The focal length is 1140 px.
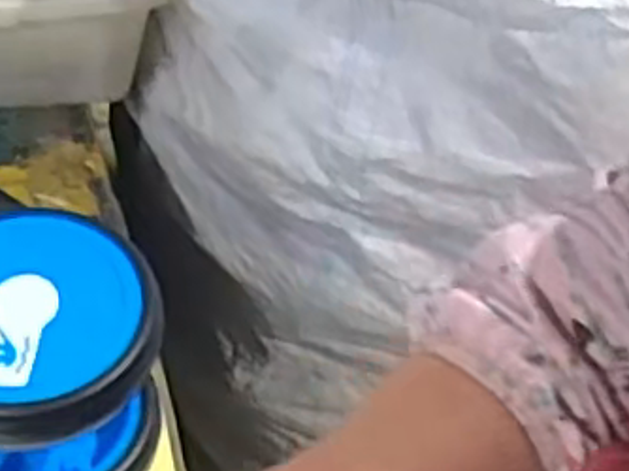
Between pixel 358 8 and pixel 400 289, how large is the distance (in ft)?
0.716

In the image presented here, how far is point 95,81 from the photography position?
83.1 cm

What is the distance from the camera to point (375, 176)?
69.5 cm

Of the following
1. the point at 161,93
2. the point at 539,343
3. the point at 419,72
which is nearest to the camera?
the point at 539,343

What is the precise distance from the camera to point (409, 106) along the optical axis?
2.167 feet

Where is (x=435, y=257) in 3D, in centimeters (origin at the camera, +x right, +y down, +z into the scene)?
(7.8, 1.3, 75.1)

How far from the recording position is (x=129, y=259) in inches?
23.14

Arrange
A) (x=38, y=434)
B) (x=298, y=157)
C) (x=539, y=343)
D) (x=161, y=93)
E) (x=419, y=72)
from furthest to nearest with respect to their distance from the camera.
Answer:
(x=161, y=93) → (x=298, y=157) → (x=419, y=72) → (x=38, y=434) → (x=539, y=343)

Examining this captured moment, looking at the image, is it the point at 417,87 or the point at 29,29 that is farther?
the point at 29,29

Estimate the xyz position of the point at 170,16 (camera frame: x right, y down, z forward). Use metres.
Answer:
(-0.107, -0.164, 0.835)

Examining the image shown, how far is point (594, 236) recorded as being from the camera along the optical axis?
1.373 feet

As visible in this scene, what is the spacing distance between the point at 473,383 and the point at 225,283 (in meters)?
0.522

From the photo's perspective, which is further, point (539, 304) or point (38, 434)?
point (38, 434)

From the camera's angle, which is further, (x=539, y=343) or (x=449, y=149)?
(x=449, y=149)

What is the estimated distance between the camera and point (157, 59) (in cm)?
87.9

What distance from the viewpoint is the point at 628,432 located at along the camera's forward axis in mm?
408

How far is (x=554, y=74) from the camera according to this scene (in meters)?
0.604

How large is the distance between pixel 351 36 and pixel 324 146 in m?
0.078

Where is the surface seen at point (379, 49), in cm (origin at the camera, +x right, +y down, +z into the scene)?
(3.7, -10.7, 65.2)

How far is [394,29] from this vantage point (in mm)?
641

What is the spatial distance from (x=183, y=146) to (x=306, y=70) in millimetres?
230

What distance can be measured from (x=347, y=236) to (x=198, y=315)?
0.799ft

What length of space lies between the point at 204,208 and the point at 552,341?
52.8 centimetres
